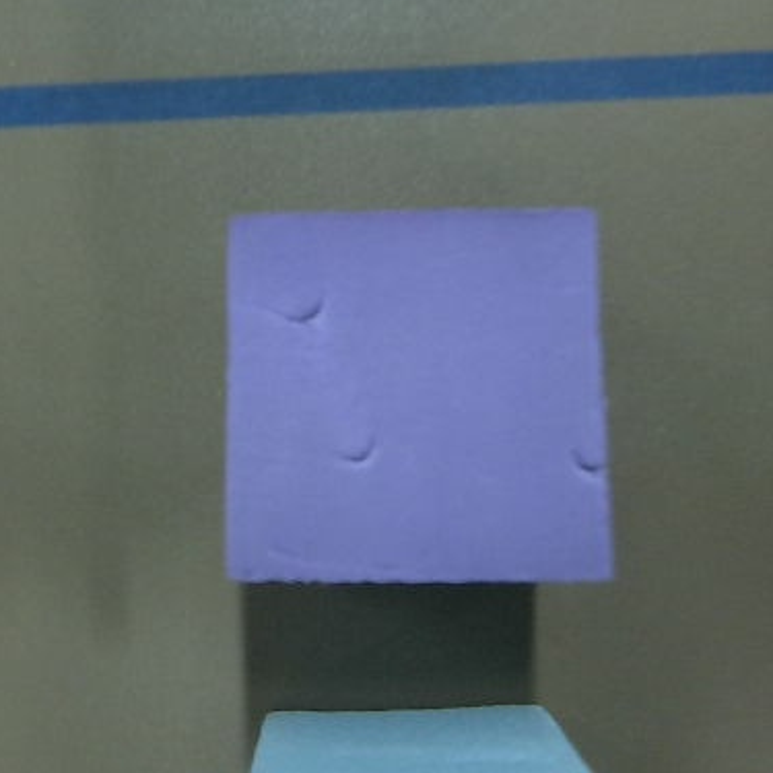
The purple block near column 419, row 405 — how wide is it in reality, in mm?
60 mm
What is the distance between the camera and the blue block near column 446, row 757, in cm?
17.6 cm
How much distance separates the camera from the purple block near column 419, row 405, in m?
0.155 m
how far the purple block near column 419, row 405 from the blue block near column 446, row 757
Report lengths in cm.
7.1 cm
